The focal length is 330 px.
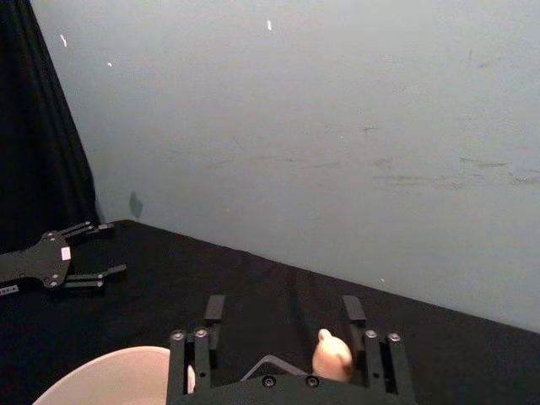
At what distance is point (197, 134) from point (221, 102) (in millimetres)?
89

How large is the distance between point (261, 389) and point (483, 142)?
34.1 centimetres

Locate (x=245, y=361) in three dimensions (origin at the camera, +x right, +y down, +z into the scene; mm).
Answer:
(-24, 173, 360)

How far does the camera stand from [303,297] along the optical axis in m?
0.455

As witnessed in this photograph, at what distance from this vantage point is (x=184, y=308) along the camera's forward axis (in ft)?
1.529

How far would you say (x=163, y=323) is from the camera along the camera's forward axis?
0.440 meters

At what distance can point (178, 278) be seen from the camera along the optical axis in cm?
54.8

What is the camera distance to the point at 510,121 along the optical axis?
313 mm

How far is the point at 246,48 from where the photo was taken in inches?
18.56

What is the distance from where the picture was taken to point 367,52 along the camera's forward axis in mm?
372

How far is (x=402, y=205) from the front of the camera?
40.7cm

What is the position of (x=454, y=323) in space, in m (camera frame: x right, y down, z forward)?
(0.211, 0.137, 0.373)

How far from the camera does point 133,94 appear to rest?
679 millimetres

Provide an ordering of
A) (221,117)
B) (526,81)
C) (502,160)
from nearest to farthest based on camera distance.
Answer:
(526,81) < (502,160) < (221,117)

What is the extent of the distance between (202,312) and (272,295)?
0.100m

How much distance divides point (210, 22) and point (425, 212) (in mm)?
406

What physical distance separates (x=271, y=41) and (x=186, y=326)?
39.2cm

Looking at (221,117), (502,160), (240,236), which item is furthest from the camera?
(240,236)

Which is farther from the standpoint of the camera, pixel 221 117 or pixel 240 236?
pixel 240 236

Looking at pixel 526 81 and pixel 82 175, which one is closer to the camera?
pixel 526 81

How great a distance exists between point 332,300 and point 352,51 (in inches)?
12.23

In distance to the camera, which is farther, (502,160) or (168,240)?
(168,240)

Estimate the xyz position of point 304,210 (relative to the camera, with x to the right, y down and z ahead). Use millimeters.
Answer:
(54, 12, 504)
